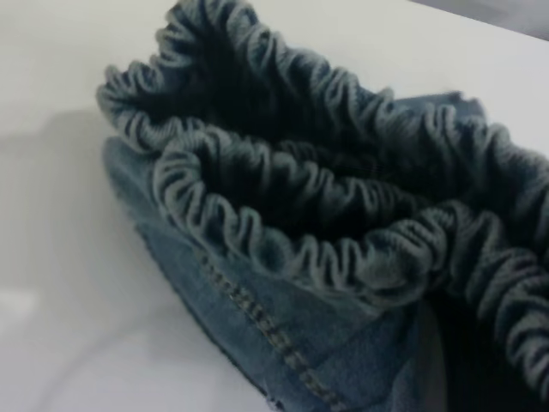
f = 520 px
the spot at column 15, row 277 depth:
29 cm.
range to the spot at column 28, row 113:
32 cm.
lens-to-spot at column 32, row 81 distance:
33 cm.
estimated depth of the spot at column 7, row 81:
32 cm.
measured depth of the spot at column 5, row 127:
31 cm.
